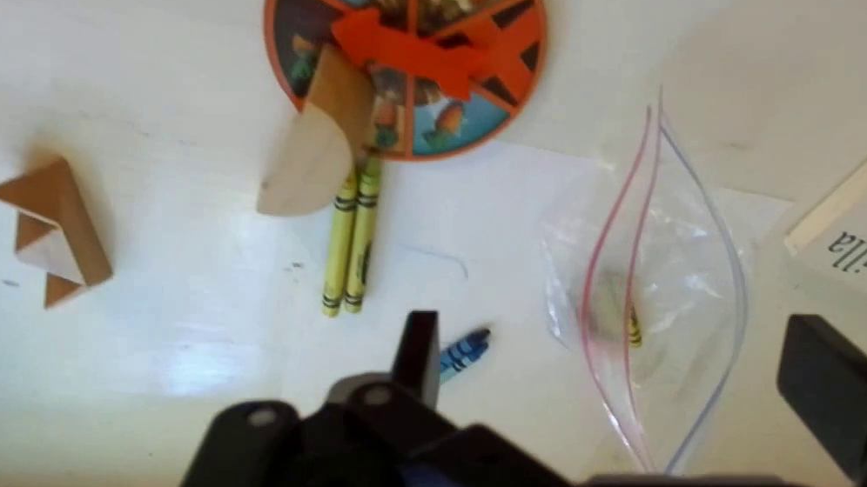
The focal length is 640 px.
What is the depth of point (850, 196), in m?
0.295
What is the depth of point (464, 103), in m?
0.240
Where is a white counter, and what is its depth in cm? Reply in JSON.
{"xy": [126, 405], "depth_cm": 34.6}
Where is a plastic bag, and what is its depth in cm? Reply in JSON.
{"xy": [685, 301], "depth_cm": 34.5}
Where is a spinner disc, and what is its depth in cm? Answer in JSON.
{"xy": [435, 79], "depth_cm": 22.7}
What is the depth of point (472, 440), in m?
0.095
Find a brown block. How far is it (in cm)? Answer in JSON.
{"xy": [64, 234], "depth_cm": 23.8}
